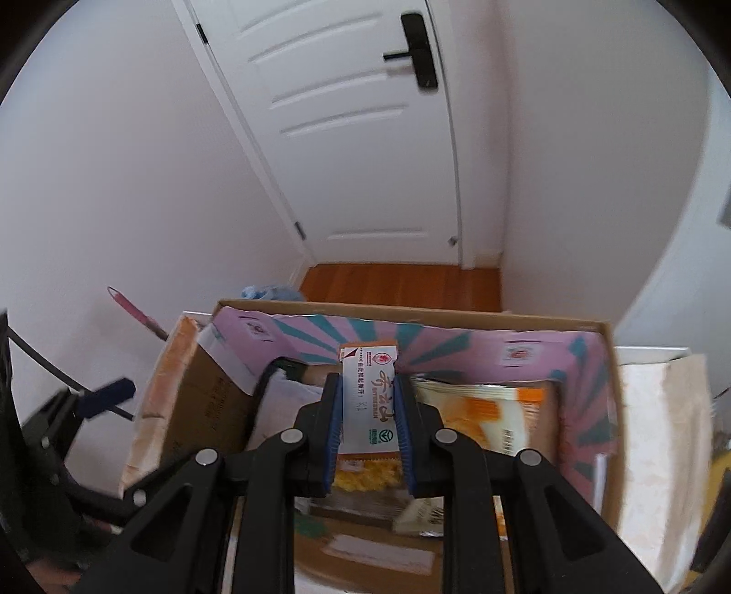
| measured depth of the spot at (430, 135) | 78.0 cm |
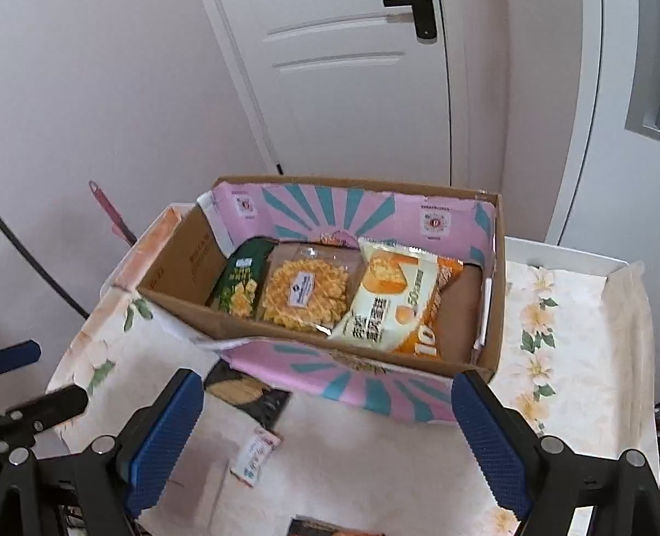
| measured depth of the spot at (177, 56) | 88.8 cm |
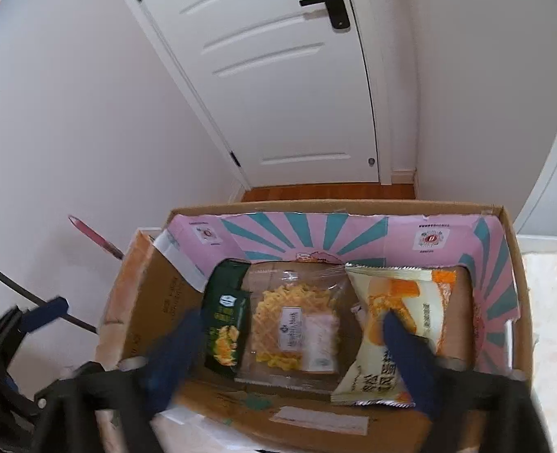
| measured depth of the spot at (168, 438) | 20.1 cm |
